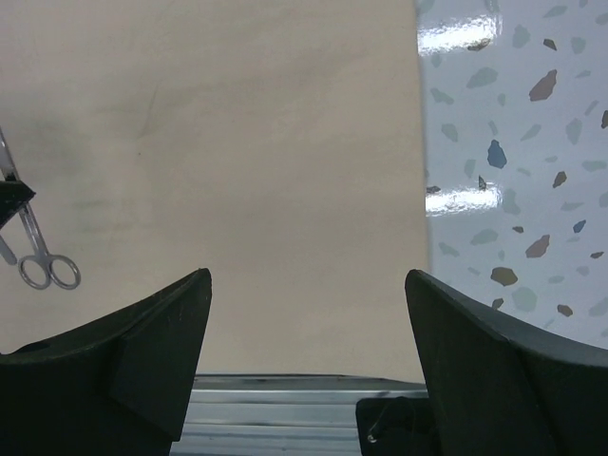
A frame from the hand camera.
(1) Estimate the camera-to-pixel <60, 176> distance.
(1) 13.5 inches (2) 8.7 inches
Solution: 1
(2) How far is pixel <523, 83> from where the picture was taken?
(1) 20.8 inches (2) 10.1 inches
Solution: 2
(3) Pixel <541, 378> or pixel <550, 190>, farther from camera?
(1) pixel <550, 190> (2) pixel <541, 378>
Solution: 1
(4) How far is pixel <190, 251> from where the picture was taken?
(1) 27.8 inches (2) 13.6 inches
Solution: 2
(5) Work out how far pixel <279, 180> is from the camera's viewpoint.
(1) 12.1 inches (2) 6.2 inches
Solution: 1
